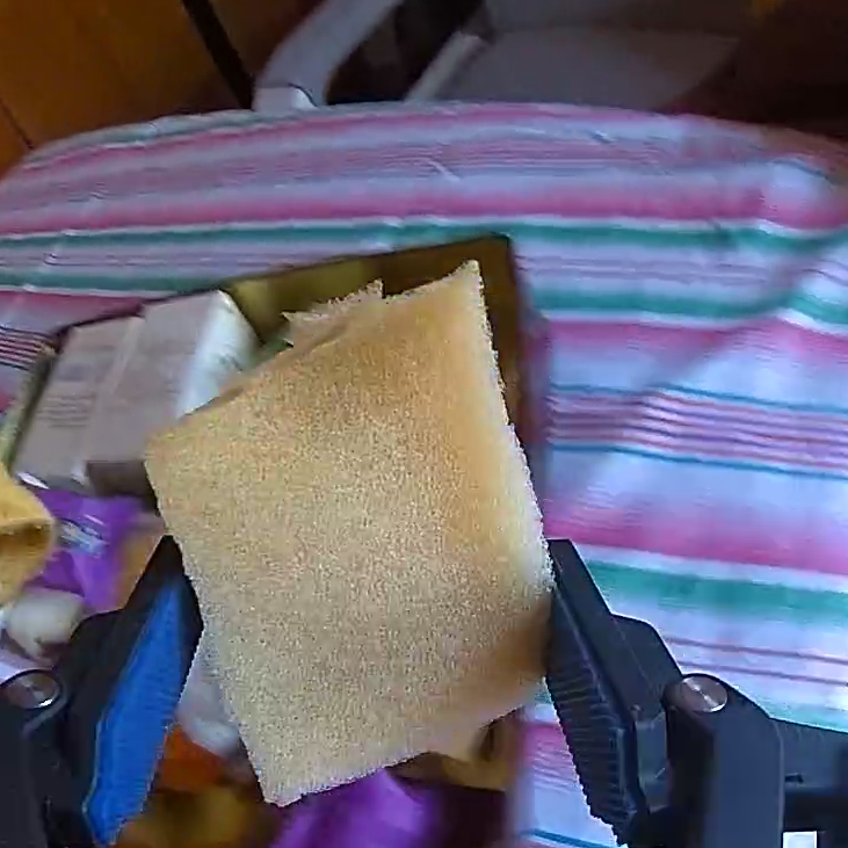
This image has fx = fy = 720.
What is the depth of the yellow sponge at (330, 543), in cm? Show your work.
Real size ≈ 5.6 cm
Endpoints: (191, 578), (534, 493)
Size in the image = √((534 - 191)² + (578 - 493)²) = 353 px
Depth = focal length × real size / size in the image = 720 × 5.6 / 353 = 11.4 cm
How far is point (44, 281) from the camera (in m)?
0.504
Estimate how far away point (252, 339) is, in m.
0.341
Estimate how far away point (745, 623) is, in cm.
21.9
